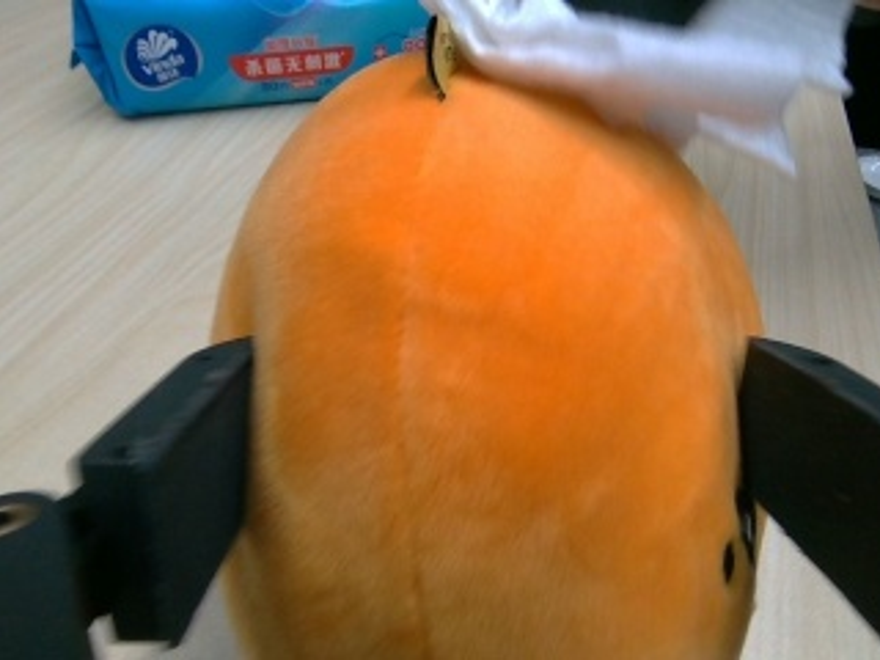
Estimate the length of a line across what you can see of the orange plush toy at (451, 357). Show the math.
True size ≈ 6.8 cm
Edges: (259, 357), (741, 357)
Apparent size = 741 − 259 = 482 px
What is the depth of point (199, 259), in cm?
23.1
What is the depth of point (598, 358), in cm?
7.1
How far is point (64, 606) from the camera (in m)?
0.048
